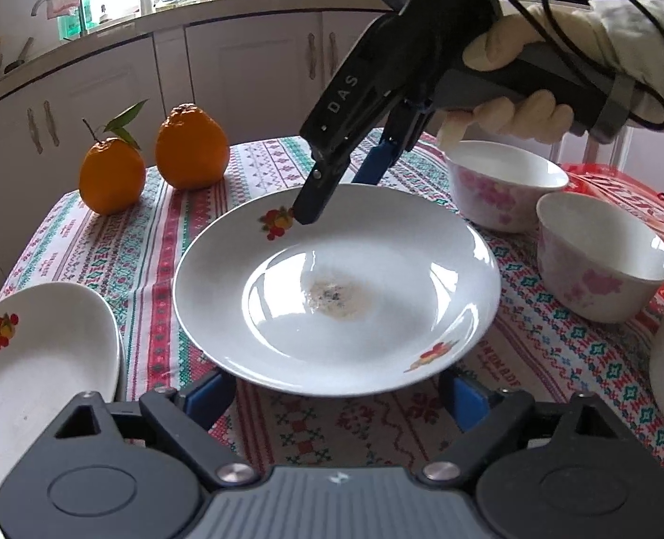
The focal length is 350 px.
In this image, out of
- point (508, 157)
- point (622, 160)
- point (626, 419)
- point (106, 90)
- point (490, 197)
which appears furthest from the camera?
point (106, 90)

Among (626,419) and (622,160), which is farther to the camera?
(622,160)

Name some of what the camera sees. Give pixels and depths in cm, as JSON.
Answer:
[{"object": "large white plate", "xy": [337, 294], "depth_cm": 19.6}]

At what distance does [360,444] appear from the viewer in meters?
0.135

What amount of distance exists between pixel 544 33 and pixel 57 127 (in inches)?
41.99

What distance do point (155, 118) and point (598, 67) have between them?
97.8 cm

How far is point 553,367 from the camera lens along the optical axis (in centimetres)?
15.6

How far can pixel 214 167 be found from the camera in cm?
33.5

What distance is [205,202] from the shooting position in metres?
0.321

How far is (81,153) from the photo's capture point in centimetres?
76.5

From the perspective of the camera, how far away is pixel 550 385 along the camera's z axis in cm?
14.8

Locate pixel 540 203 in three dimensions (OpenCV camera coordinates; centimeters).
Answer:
(13.5, -4.5, 19.7)

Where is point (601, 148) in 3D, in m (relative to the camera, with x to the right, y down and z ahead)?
(0.568, -0.266, 0.550)

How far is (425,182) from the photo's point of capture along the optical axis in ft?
1.129

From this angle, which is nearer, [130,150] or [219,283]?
[219,283]

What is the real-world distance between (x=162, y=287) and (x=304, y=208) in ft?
0.363

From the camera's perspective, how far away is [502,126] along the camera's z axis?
0.164m

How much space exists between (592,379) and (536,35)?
0.616ft
